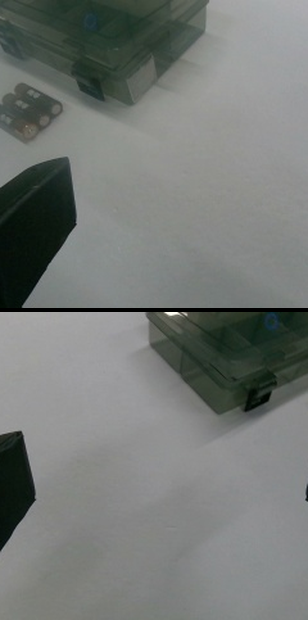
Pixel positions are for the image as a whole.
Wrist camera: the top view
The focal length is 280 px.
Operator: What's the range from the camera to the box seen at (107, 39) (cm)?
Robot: around 21cm
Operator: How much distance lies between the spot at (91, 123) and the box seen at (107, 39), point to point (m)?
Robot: around 0.07m
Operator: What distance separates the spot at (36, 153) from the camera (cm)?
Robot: around 24cm
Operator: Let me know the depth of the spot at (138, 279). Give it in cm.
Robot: around 17cm
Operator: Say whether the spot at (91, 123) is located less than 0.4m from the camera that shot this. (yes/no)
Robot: yes
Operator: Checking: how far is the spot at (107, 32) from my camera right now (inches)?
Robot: around 10in
